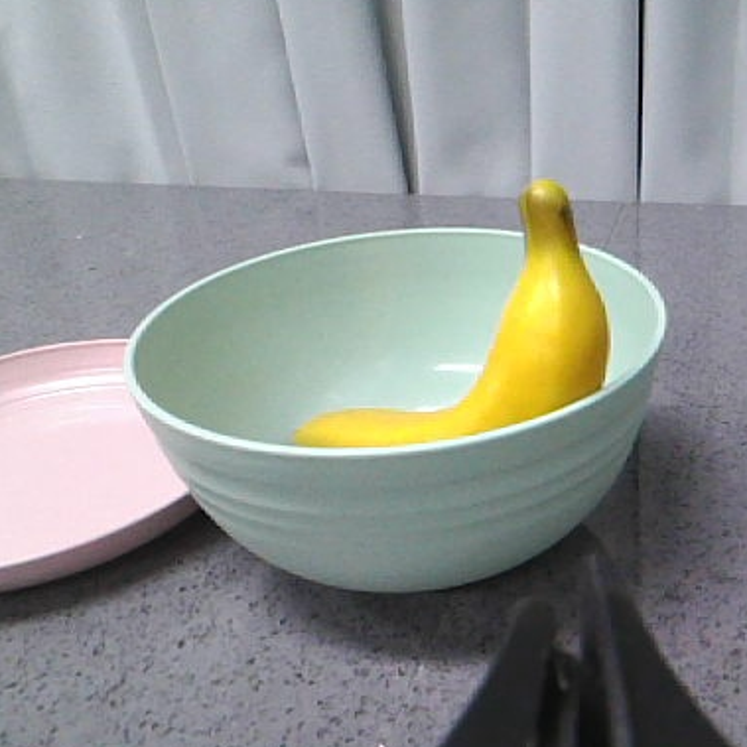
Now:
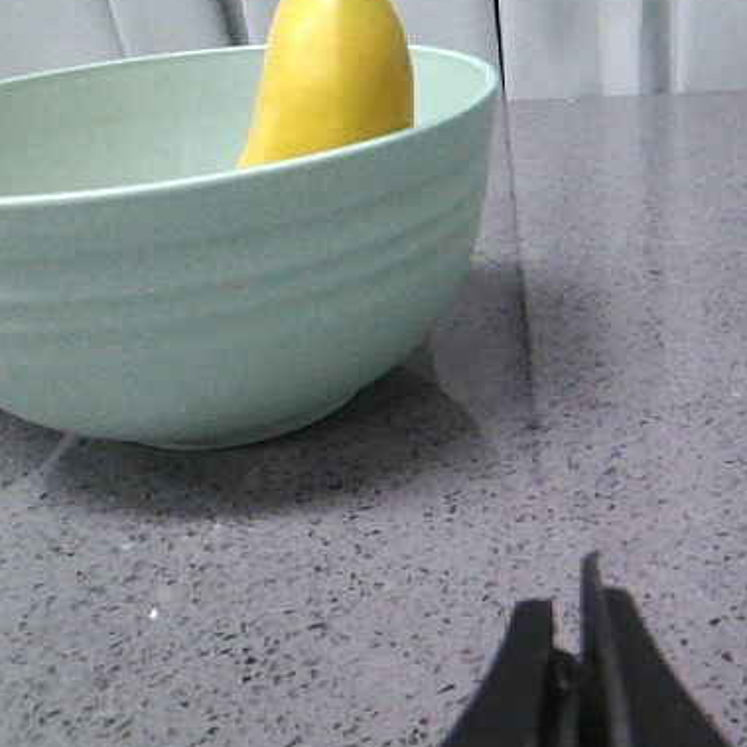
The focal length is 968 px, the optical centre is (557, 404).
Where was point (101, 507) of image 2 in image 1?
[329, 638]
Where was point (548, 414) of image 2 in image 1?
[683, 585]
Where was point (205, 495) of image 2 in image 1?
[409, 637]
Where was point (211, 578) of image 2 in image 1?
[421, 720]
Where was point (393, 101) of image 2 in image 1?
[594, 370]
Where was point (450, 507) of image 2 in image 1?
hidden
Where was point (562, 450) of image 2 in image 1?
[695, 625]
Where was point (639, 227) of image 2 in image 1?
out of view
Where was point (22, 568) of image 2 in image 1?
[275, 691]
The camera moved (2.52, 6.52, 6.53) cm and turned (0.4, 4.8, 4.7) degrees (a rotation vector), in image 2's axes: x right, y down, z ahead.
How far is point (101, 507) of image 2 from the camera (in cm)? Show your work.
Same point in image 1: (329, 638)
Lens distortion: small
Corrected for the turn = (329, 638) rotated by (-0.4, -4.8, -4.7) degrees = (262, 672)
Shift in y = 672 - 507 = 165 px
Pixels from centre = 672 - 404 = 268 px
Depth = (focal length * move down - pixels from centre * move ahead) / shift = (968 * 6.52 - 268 * 6.53) / 165 = (6311.36 - 1750.04) / 165 = 4561.32 / 165 = 27.6 cm
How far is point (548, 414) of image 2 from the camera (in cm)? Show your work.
Same point in image 1: (683, 585)
Lens distortion: small
Corrected for the turn = (683, 585) rotated by (-0.4, -4.8, -4.7) degrees = (616, 583)
Shift in y = 583 - 414 = 169 px
Pixels from centre = 583 - 404 = 179 px
Depth = (focal length * move down - pixels from centre * move ahead) / shift = (968 * 6.52 - 179 * 6.53) / 169 = (6311.36 - 1168.87) / 169 = 5142.49 / 169 = 30.4 cm
